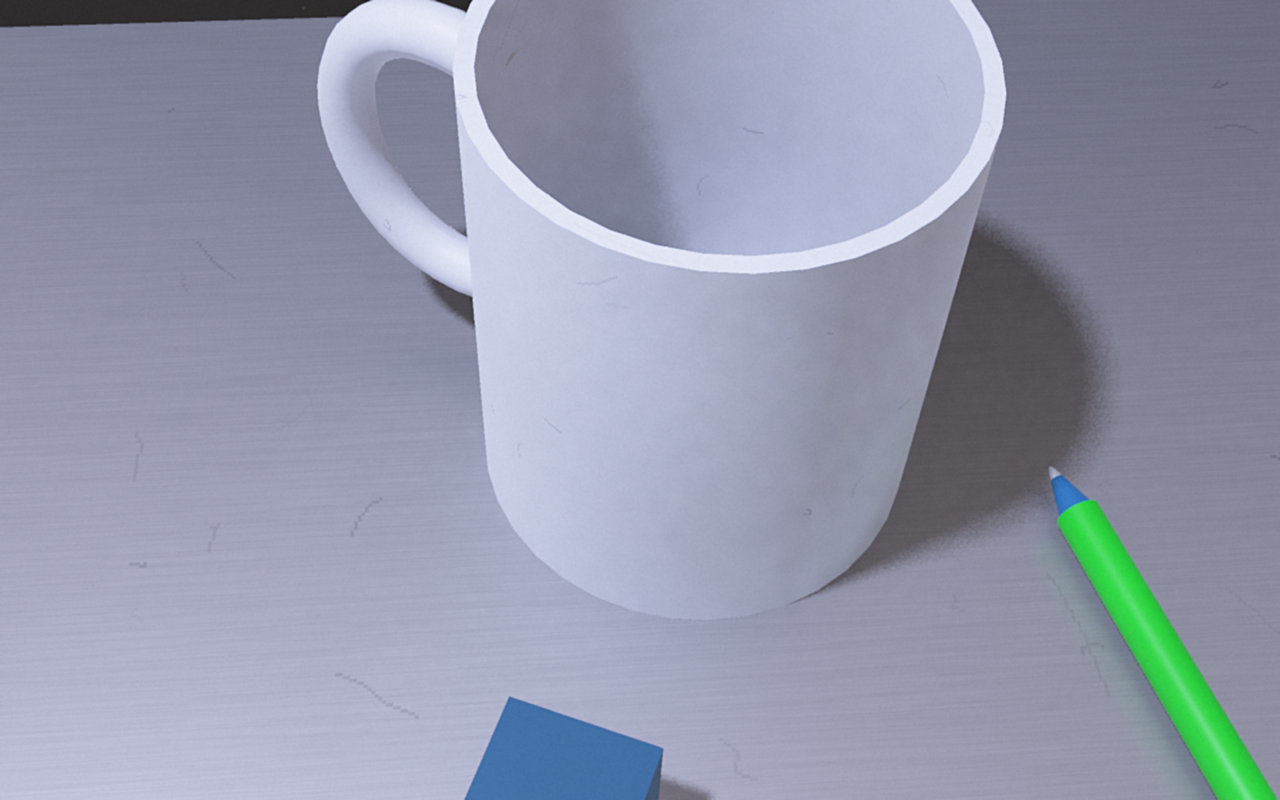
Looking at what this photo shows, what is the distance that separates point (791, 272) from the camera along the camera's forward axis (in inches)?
8.38

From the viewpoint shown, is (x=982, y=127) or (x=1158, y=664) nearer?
(x=982, y=127)

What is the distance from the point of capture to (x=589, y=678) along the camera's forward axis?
0.281m

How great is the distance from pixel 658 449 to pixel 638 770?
4.9 cm

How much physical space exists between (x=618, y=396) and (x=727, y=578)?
0.052 metres

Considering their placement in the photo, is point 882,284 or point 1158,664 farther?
point 1158,664

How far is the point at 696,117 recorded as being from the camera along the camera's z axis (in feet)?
0.967

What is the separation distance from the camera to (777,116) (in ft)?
0.956

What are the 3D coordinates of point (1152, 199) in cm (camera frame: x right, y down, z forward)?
(11.2, -4.4, 35.2)

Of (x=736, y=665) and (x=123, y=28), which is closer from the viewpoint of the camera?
(x=736, y=665)

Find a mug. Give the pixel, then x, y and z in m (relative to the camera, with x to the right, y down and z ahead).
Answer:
[671,359], at (0.004, -0.006, 0.228)

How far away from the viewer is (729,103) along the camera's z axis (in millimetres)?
292

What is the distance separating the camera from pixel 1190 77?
0.376 metres

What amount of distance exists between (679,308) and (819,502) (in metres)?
0.060

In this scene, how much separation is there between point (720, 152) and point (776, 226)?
0.021 meters

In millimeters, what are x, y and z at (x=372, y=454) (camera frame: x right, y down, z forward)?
(-51, 10, 307)

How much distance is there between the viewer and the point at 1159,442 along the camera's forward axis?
314 mm

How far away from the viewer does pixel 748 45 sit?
28.0 cm
